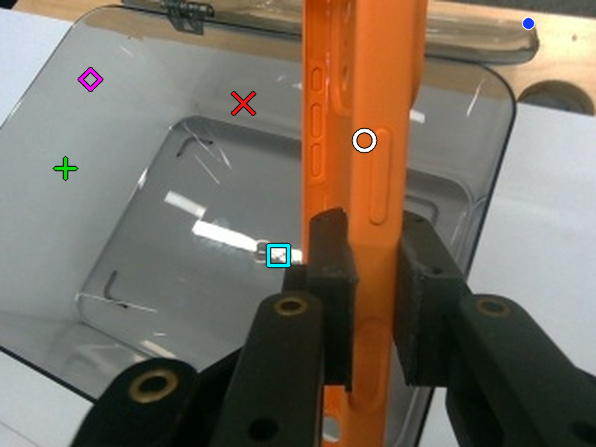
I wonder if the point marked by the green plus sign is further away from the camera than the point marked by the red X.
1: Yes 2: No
2: No
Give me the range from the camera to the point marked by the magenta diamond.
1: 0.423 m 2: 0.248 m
2: 0.248 m
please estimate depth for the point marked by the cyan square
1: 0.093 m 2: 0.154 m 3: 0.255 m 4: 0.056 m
3: 0.255 m
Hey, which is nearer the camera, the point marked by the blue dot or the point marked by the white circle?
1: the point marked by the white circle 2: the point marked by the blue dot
1: the point marked by the white circle
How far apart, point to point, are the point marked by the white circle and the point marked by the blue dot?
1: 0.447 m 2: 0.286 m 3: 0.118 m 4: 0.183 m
2: 0.286 m
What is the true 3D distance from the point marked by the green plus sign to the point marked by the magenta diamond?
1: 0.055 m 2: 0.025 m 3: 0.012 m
1: 0.055 m
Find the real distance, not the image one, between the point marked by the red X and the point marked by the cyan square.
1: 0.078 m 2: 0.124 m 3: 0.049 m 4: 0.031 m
2: 0.124 m
